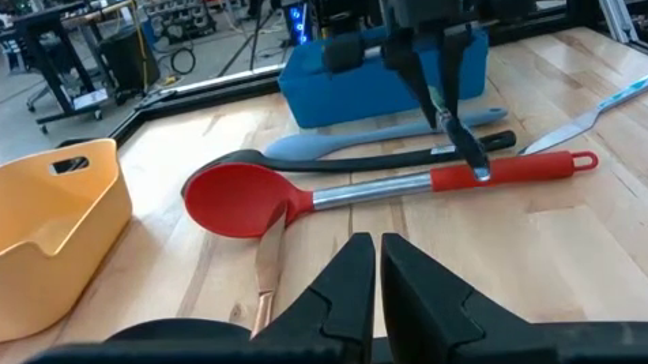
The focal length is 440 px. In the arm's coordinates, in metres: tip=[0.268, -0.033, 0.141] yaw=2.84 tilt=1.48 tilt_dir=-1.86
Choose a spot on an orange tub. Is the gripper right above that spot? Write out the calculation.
Orange tub: pixel (0, 256)
Where the gripper would land: below the image
Gap right in the image ≈ -0.252 m
Gap up in the image ≈ 0.149 m
Image right, in the arm's axes = (cos(yaw), sin(yaw)) = (cos(2.84), sin(2.84)) = (-0.955, 0.297)
Image up, in the arm's axes = (-sin(yaw), cos(yaw)) = (-0.297, -0.955)
Move = gap right × image right + gap up × image up = -0.252 × (-0.955, 0.297) + 0.149 × (-0.297, -0.955) = (0.196, -0.217) m
New position = tip + move = (0.268, -0.033) + (0.196, -0.217) = (0.464, -0.250) m
Length of the move = √(0.196² + (-0.217)²) = 0.292 m
Lined up (within 0.02 m)? 0.292 ≥ 0.02, so no
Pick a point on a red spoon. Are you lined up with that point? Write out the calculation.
Red spoon: pixel (233, 192)
Where the gripper would land: below the image
Gap right in the image ≈ -0.120 m
Gap up in the image ≈ 0.248 m
Image right, in the arm's axes = (cos(yaw), sin(yaw)) = (cos(2.84), sin(2.84)) = (-0.955, 0.297)
Image up, in the arm's axes = (-sin(yaw), cos(yaw)) = (-0.297, -0.955)
Move = gap right × image right + gap up × image up = -0.120 × (-0.955, 0.297) + 0.248 × (-0.297, -0.955) = (0.041, -0.272) m
New position = tip + move = (0.268, -0.033) + (0.041, -0.272) = (0.309, -0.305) m
Length of the move = √(0.041² + (-0.272)²) = 0.275 m
Lined up (within 0.02 m)? 0.275 ≥ 0.02, so no
